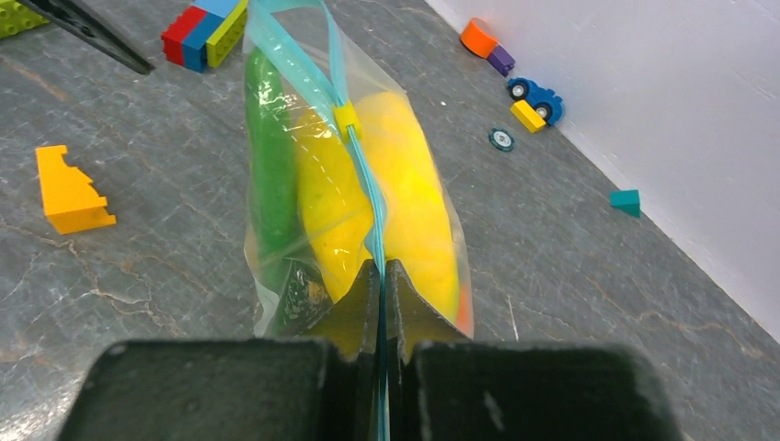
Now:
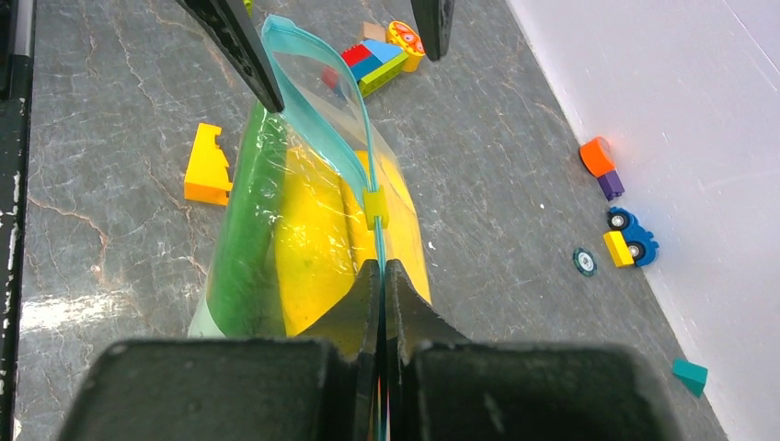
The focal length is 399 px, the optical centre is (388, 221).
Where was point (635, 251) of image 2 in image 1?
[543, 112]
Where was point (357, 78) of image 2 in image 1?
[199, 43]
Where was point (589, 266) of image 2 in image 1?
[506, 142]
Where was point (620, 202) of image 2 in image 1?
[515, 73]
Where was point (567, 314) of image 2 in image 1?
[502, 192]
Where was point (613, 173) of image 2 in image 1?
[498, 48]
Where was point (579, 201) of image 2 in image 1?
[476, 86]
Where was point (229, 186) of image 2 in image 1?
[103, 201]
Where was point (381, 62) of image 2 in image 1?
[221, 18]
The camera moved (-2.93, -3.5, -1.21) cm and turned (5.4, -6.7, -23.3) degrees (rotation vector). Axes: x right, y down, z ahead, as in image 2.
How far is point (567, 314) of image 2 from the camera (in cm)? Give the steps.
Same point in image 1: (502, 192)
Lens distortion: small
Without the rotation = (502, 192) rotated by (-5.4, 6.7, 23.3) degrees = (548, 287)
Parallax in y = 287 - 314 = -27 px
Pixels from centre = 287 - 221 = 66 px
Depth = (focal length * move down - pixels from centre * move ahead) / parallax = (399 * (-3.5) - 66 * (-1.21)) / (-27) = (-1396.5 - (-79.86)) / (-27) = -1316.64 / (-27) = 48.8 cm
